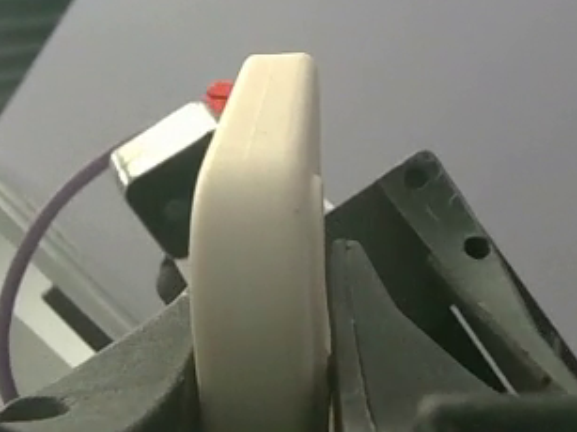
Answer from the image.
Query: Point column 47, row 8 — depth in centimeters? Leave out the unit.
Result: 354.3
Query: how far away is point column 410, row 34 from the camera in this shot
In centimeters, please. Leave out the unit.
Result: 72.4
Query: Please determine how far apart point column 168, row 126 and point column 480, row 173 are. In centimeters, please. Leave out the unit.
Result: 50.1
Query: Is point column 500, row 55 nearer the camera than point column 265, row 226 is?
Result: No
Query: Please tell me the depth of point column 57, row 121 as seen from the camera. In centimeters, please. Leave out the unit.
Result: 90.3
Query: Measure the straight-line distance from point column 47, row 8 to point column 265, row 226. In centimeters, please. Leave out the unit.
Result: 372.4
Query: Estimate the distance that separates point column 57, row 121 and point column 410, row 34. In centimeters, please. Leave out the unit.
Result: 41.0
